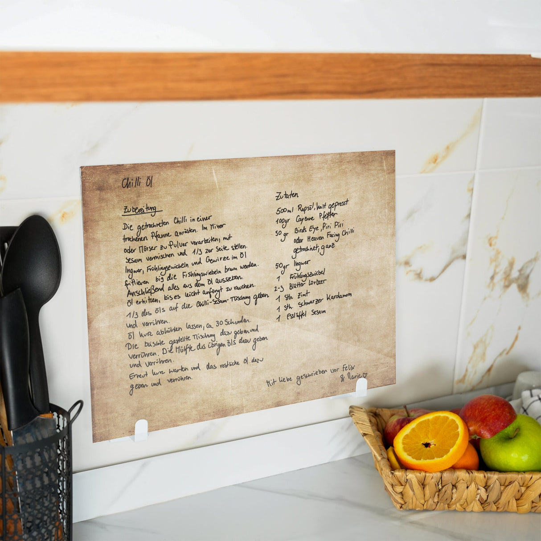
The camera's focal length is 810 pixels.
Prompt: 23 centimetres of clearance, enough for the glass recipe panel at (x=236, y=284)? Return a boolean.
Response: False

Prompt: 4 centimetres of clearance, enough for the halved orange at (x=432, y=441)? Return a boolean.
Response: False

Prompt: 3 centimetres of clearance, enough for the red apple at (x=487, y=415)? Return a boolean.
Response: False

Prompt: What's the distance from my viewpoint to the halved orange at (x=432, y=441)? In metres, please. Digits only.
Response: 0.893

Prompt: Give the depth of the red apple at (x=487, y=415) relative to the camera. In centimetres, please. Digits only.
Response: 91.6

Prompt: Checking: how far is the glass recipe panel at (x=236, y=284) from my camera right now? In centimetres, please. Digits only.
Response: 90.2

